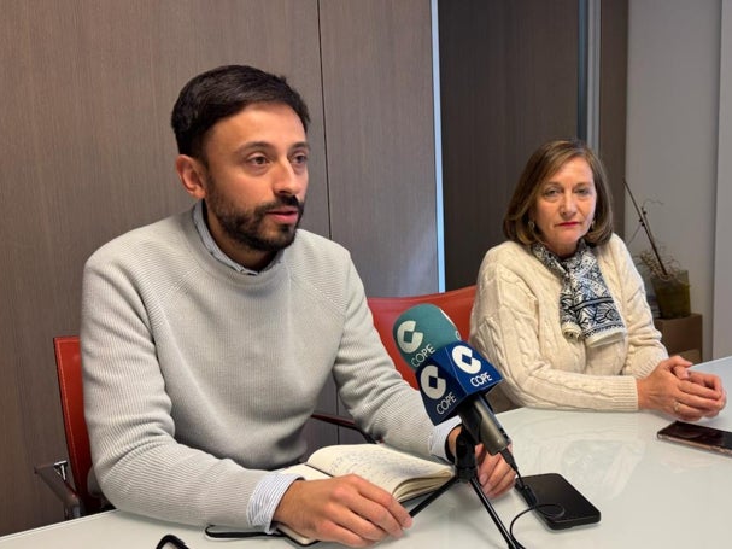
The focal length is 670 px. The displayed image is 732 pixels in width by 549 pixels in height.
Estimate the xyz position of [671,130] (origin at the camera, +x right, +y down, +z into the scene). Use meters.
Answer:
(1.61, -0.76, 3.56)

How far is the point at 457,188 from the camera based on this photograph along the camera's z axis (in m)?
4.43

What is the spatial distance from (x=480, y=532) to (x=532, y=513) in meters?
0.10

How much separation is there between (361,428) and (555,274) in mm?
673

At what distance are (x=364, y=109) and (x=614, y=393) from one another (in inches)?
63.2

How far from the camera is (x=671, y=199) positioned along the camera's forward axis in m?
3.61

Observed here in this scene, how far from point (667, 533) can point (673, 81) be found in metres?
3.16

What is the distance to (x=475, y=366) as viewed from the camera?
2.90ft

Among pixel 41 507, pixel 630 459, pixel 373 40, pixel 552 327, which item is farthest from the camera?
pixel 373 40

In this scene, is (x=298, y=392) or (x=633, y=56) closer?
(x=298, y=392)

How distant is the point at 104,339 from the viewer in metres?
1.16

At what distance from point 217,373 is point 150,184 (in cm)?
109

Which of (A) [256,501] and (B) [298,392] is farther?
(B) [298,392]

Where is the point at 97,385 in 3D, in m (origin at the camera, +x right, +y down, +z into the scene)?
(-0.45, 0.18, 1.12)

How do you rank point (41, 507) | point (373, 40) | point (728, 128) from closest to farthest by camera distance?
1. point (41, 507)
2. point (373, 40)
3. point (728, 128)

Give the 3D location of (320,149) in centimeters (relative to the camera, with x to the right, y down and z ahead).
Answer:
(-17, -48, 256)

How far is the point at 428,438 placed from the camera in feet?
3.93

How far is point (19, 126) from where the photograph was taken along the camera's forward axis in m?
1.95

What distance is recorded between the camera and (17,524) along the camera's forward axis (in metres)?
2.03

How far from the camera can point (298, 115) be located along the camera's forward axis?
4.36 feet

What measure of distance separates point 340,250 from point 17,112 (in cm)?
111

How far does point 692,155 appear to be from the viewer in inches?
136

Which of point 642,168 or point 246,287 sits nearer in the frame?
point 246,287
